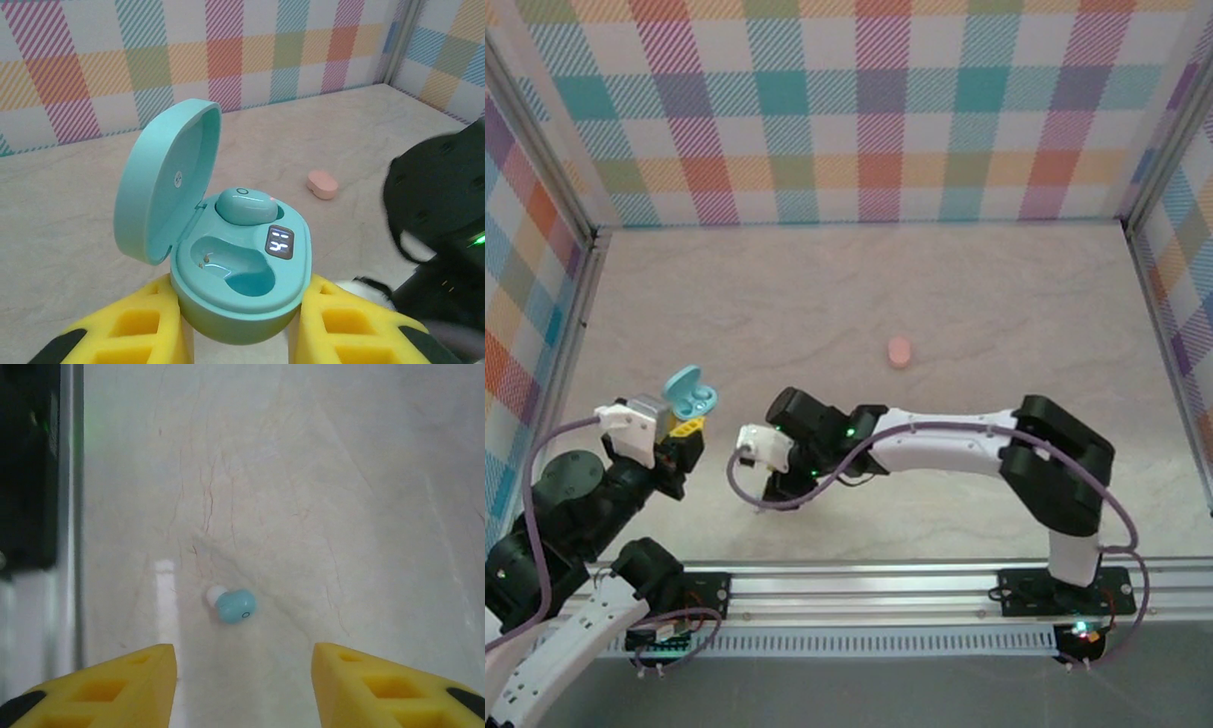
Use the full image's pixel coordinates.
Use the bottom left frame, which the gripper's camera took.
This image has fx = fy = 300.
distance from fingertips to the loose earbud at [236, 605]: 6.0cm
